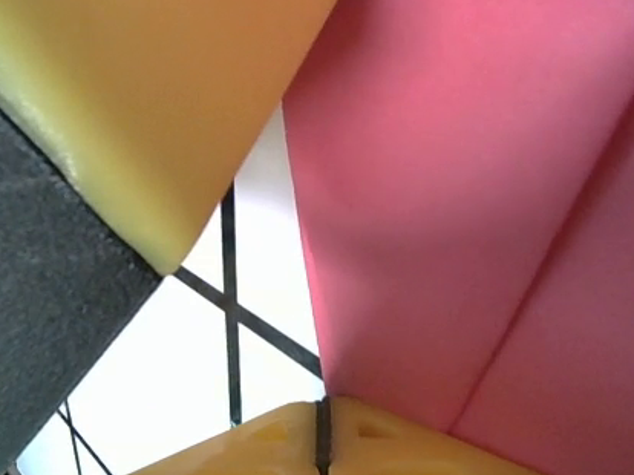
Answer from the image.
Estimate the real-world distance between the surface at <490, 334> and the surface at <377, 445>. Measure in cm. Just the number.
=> 2.0
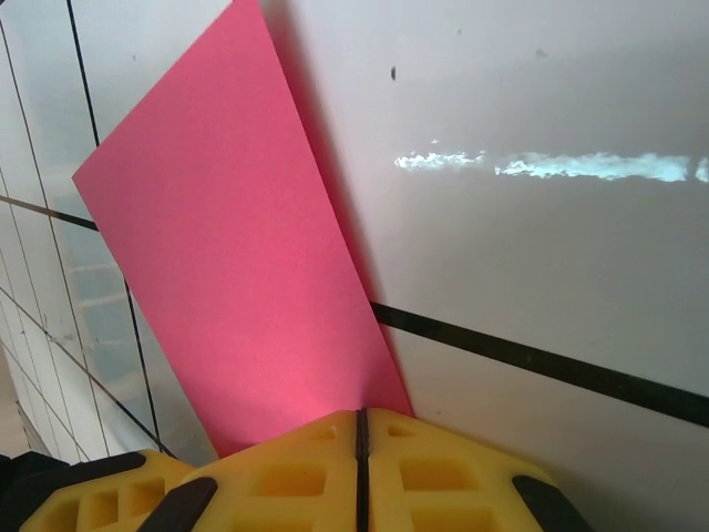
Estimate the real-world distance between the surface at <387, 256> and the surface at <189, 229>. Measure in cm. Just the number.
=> 6.5
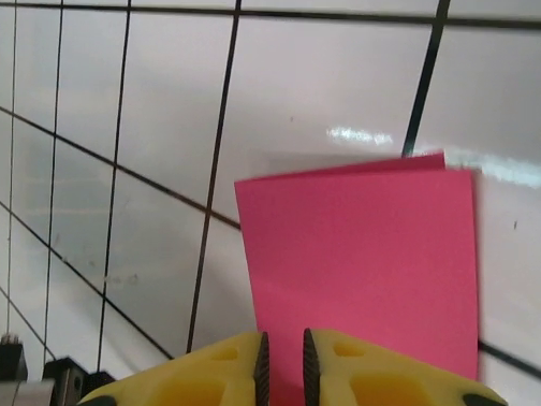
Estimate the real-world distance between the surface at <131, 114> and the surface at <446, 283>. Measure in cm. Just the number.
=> 21.2
